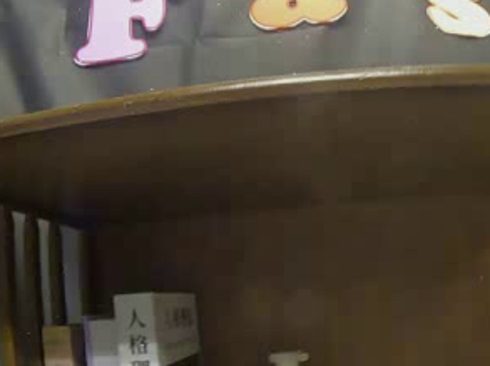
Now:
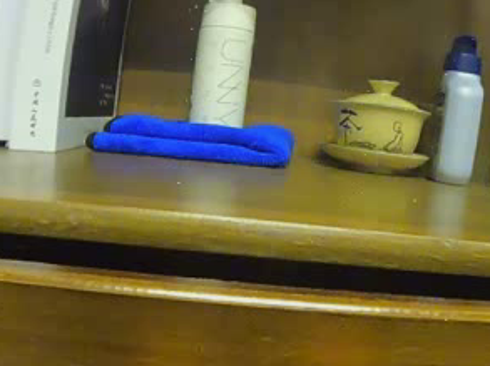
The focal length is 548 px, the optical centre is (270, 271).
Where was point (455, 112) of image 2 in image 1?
out of view
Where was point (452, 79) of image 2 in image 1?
out of view
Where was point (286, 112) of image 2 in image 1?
out of view
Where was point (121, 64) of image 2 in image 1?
out of view
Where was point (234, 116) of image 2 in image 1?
out of view
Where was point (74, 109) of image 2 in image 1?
out of view
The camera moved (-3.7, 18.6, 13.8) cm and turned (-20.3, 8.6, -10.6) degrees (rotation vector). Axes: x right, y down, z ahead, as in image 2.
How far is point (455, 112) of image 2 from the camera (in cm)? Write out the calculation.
Same point in image 1: out of view, so can't triangulate
Depth ≈ 39.4 cm
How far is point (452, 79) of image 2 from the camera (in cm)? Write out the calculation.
Same point in image 1: out of view, so can't triangulate
Depth ≈ 39.2 cm
